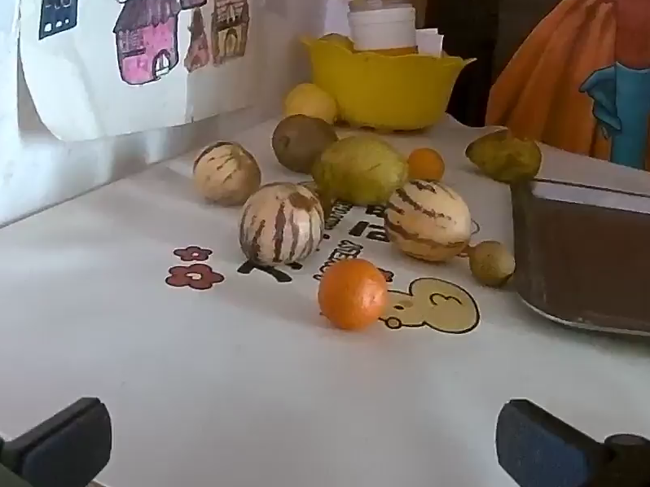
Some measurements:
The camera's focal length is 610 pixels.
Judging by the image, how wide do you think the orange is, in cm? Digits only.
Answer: 3.4
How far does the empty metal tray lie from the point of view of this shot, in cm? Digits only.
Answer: 41.0
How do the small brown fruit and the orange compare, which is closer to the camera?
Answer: orange
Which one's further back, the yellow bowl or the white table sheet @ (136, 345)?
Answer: yellow bowl
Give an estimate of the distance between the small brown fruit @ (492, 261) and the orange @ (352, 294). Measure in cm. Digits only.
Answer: 11.0
